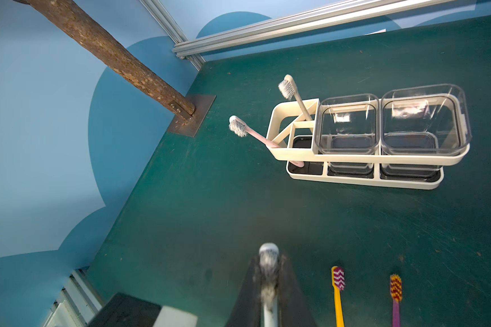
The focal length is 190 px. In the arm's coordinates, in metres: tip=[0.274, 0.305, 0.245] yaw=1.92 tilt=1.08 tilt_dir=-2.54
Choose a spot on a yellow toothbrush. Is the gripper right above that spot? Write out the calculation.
Yellow toothbrush: pixel (338, 272)
Where the gripper would land: (331, 279)
Gap right in the image ≈ 0.010 m
Gap up in the image ≈ 0.009 m
Image right, in the arm's axes = (cos(yaw), sin(yaw)) = (cos(1.92), sin(1.92)) = (-0.342, 0.940)
Image up, in the arm's axes = (-sin(yaw), cos(yaw)) = (-0.940, -0.342)
Move = gap right · image right + gap up · image up = 0.010 · (-0.342, 0.940) + 0.009 · (-0.940, -0.342) = (-0.012, 0.006) m
Target = tip + move = (0.274, 0.305) + (-0.012, 0.006) = (0.262, 0.311) m
Length of the move = √((-0.012)² + 0.006²) = 0.013 m
Lined up (within 0.02 m)? 0.013 < 0.02, so yes
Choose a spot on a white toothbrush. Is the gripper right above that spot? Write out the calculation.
White toothbrush: pixel (240, 128)
Where the gripper would land: (331, 279)
Gap right in the image ≈ -0.058 m
Gap up in the image ≈ 0.141 m
Image right, in the arm's axes = (cos(yaw), sin(yaw)) = (cos(1.92), sin(1.92)) = (-0.342, 0.940)
Image up, in the arm's axes = (-sin(yaw), cos(yaw)) = (-0.940, -0.342)
Move = gap right · image right + gap up · image up = -0.058 · (-0.342, 0.940) + 0.141 · (-0.940, -0.342) = (-0.113, -0.103) m
Target = tip + move = (0.274, 0.305) + (-0.113, -0.103) = (0.161, 0.202) m
Length of the move = √((-0.113)² + (-0.103)²) = 0.153 m
Lined up (within 0.02 m)? 0.153 ≥ 0.02, so no
